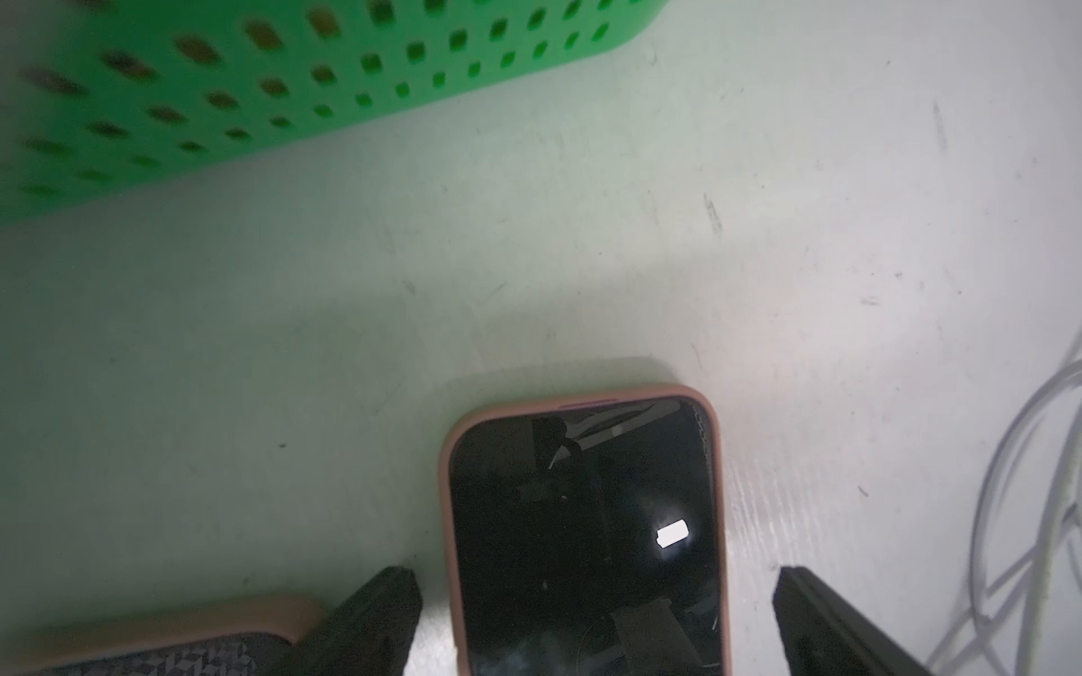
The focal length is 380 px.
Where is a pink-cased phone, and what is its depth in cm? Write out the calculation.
Pixel: (585, 527)
Edge pixels: (446, 545), (723, 528)
Apparent span = √((723 − 446)² + (545 − 528)²) = 278 px
Physical span ≈ 7.9 cm
Depth = focal length × physical span ÷ apparent span = 380 × 7.9 ÷ 278 = 10.8 cm
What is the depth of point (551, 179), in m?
0.10
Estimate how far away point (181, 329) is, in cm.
8.5
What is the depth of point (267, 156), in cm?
8.7
